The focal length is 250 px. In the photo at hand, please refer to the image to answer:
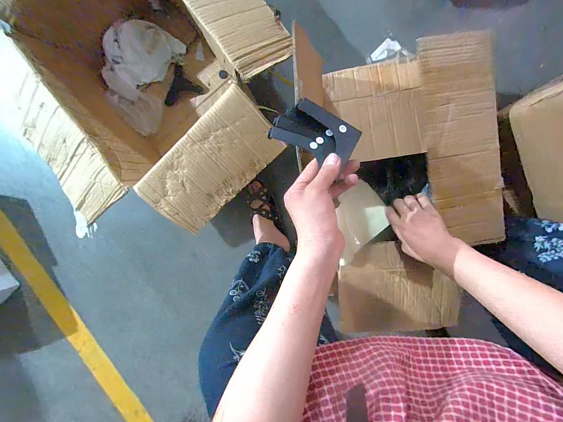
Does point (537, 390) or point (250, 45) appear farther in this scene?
point (250, 45)

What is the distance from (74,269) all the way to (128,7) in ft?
2.858

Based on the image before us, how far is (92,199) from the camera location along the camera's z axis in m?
0.580

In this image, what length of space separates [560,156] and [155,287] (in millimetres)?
1103

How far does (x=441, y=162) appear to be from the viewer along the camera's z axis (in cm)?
46.4

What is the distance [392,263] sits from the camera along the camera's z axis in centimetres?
53.4

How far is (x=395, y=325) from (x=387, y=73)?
54.0 cm

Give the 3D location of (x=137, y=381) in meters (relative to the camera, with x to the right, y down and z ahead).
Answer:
(-0.503, 0.598, 0.862)

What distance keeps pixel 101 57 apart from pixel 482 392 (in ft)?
3.531

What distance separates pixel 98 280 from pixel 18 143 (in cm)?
54.1

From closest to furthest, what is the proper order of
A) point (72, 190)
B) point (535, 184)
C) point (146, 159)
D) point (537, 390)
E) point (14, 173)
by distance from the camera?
point (537, 390) < point (535, 184) < point (72, 190) < point (146, 159) < point (14, 173)

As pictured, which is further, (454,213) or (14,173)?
(14,173)

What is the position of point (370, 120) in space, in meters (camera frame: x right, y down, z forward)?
(0.190, -0.193, 0.525)

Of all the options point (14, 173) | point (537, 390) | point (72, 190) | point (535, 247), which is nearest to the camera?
point (537, 390)

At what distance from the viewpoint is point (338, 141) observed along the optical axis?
333 millimetres

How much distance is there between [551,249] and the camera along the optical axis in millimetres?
419

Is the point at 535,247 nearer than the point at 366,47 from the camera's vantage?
Yes

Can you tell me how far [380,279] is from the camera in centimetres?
53.5

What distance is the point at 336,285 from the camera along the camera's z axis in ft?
1.777

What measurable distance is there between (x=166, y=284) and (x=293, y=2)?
98.2 cm

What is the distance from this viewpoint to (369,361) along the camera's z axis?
310 millimetres

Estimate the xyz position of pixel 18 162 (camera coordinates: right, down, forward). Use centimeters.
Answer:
(-91.8, -16.9, 85.8)

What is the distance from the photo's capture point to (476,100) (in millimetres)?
439
